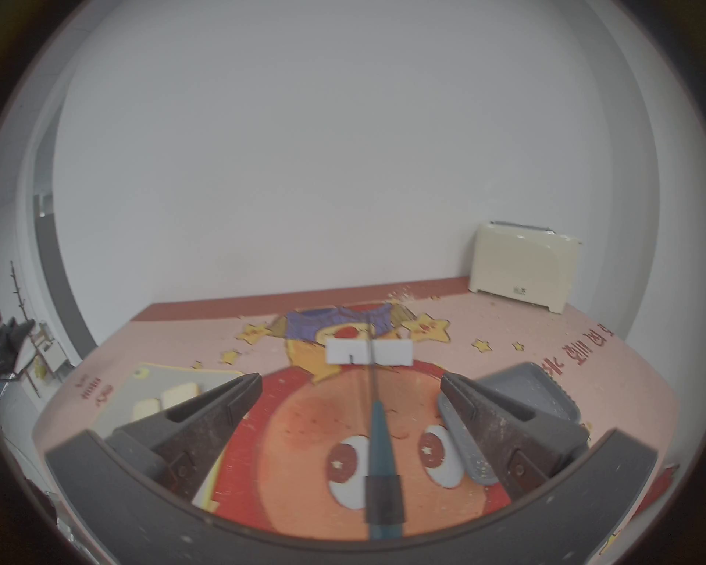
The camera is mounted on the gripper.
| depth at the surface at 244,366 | 24 centimetres |
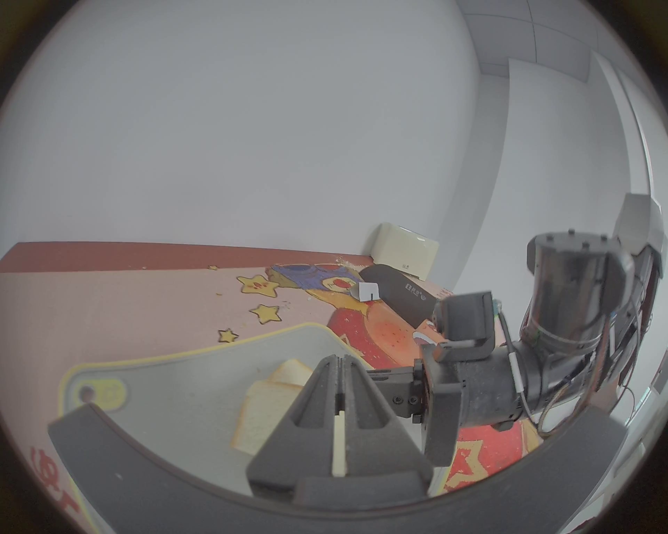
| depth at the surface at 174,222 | 25 centimetres |
